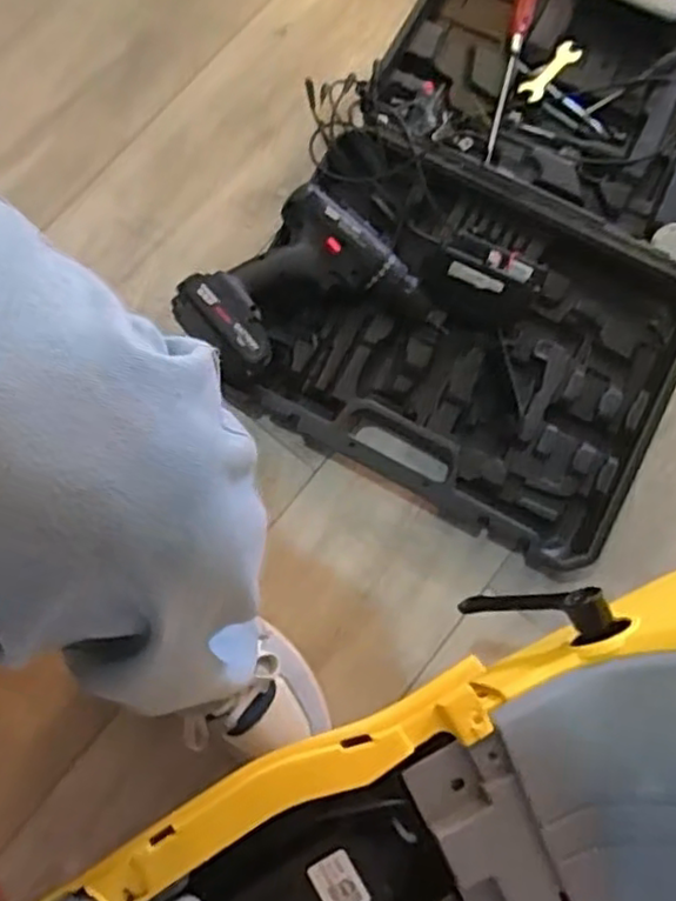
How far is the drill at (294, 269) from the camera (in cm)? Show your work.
Edges: (221, 372), (384, 239)
Real size across the line of sight: about 20.5 cm
Apparent size = sqrt((384 - 221)^2 + (372 - 239)^2) = 210 px
Focal length: about 770 px
Distance = focal length * real size / apparent size = 770 * 20.5 / 210 = 75.2 cm
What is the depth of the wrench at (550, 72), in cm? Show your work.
Edges: (522, 99), (576, 45)
Real size across the line of sight: about 8.5 cm
Apparent size = sqrt((576 - 522)^2 + (99 - 45)^2) = 76 px
Distance = focal length * real size / apparent size = 770 * 8.5 / 76 = 86.1 cm
